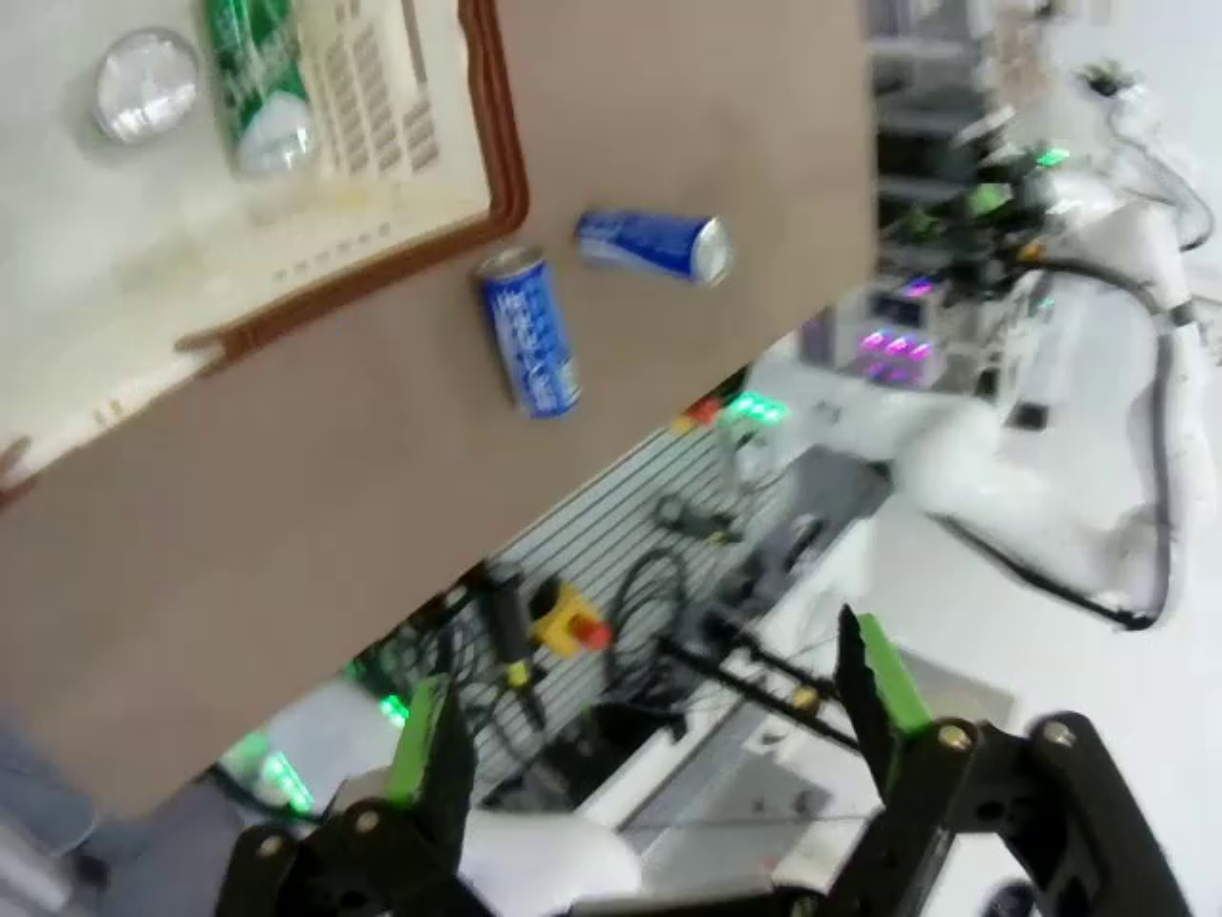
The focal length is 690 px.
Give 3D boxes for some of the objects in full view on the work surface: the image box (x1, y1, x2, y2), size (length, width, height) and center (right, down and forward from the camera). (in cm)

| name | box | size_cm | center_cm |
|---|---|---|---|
| blue soda can | [475, 246, 580, 418] | [12.5, 6.9, 5.1] | [-6.5, -9.9, 54.5] |

